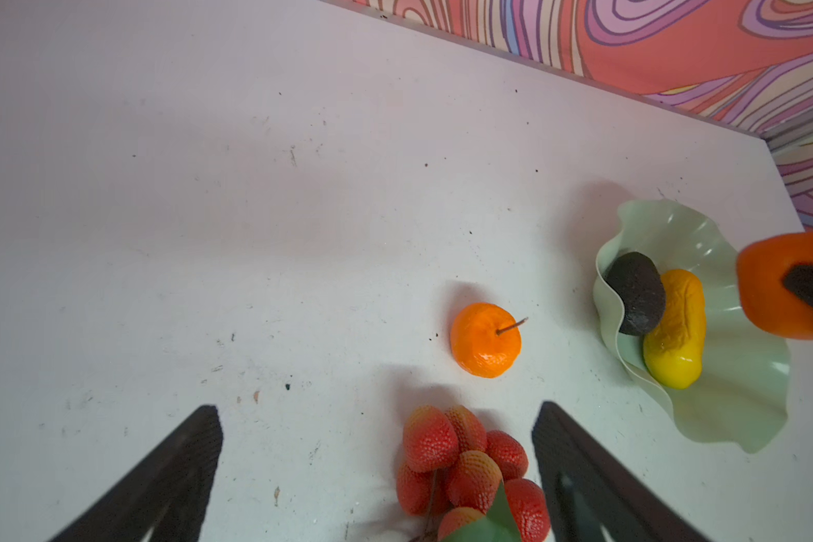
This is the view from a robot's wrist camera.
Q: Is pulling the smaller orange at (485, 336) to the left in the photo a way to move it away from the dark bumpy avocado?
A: Yes
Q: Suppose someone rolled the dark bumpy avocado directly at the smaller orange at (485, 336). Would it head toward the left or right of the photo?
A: Left
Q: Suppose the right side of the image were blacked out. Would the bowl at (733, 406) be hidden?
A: Yes
